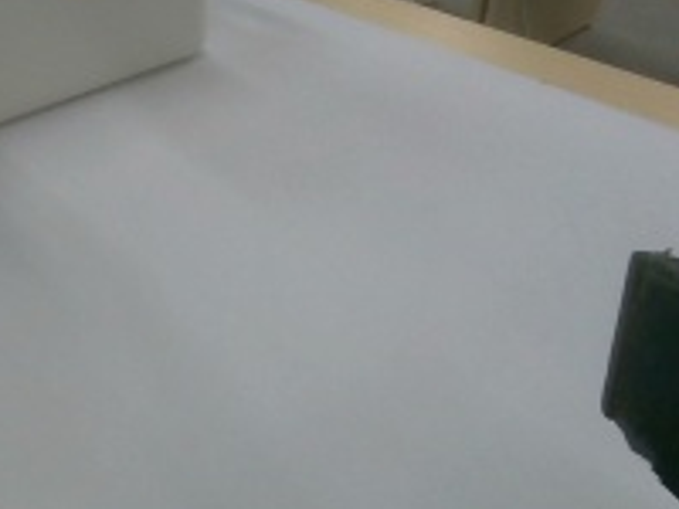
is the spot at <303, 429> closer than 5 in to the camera nope
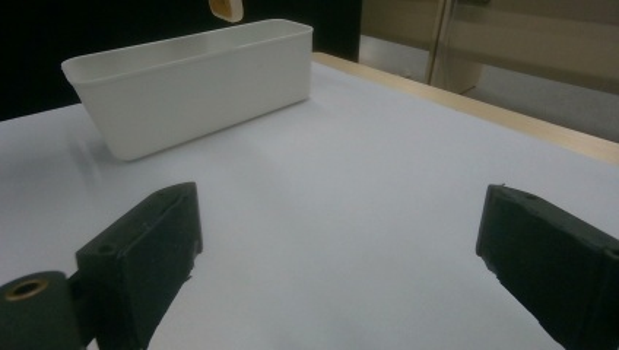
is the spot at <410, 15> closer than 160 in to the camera yep
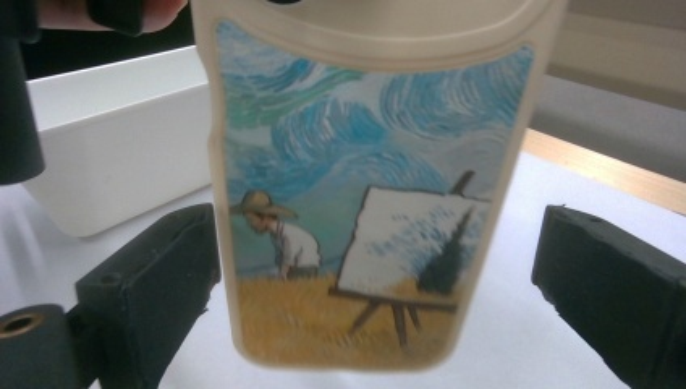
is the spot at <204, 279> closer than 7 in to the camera yep
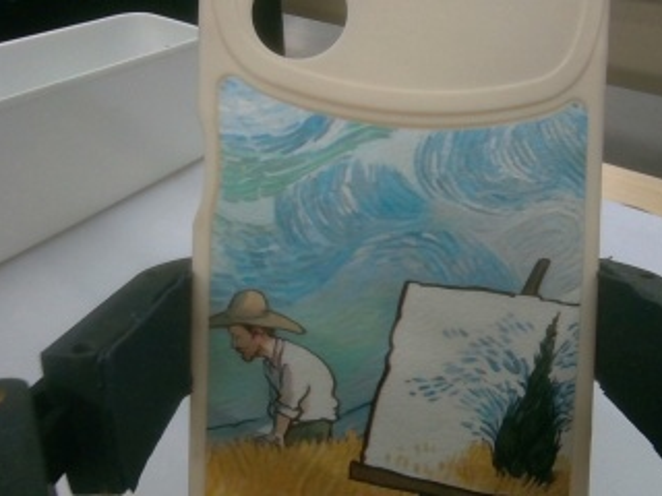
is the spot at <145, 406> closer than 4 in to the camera yep
